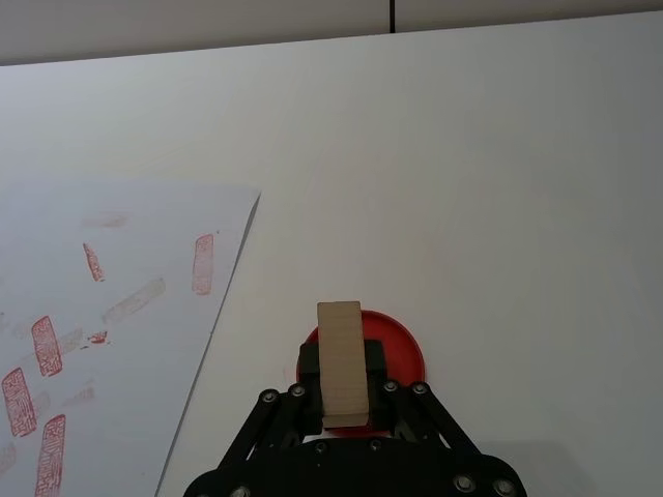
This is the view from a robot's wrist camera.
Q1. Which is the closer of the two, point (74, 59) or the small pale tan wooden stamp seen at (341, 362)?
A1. small pale tan wooden stamp seen at (341, 362)

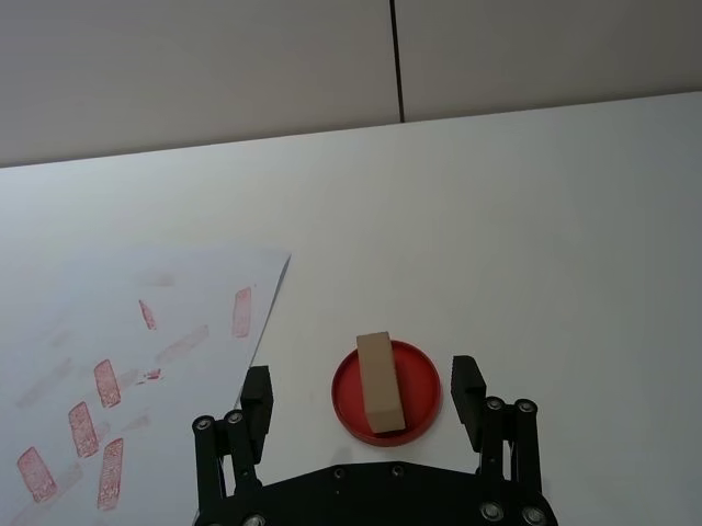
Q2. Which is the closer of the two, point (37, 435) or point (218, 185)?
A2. point (37, 435)

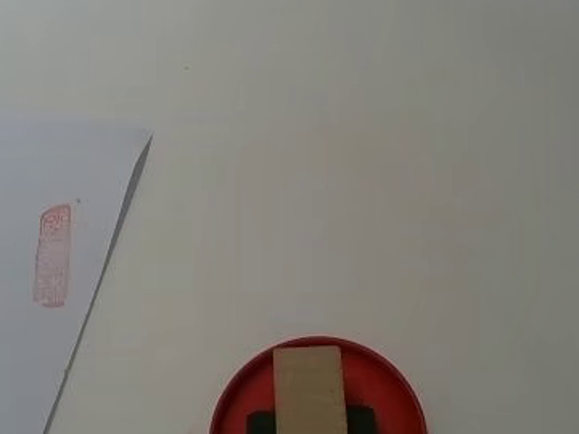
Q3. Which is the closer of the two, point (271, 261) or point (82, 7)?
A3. point (271, 261)

